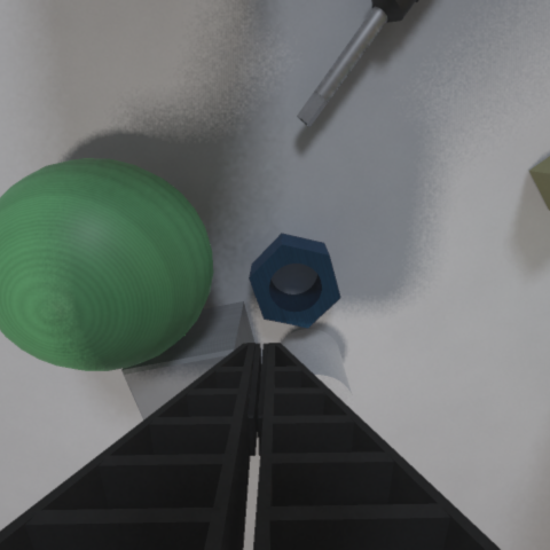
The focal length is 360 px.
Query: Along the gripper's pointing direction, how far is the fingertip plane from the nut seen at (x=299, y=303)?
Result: I'd say 4.6cm.
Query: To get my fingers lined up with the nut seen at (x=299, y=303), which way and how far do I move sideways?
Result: Around 1.3cm to the right.
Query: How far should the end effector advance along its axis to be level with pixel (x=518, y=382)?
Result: Close to 5.6cm.
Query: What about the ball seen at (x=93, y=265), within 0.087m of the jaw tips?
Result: Yes
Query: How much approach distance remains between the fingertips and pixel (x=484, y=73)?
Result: That'd be 5.5cm.
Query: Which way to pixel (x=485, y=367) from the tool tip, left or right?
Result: Right, judging by the image.
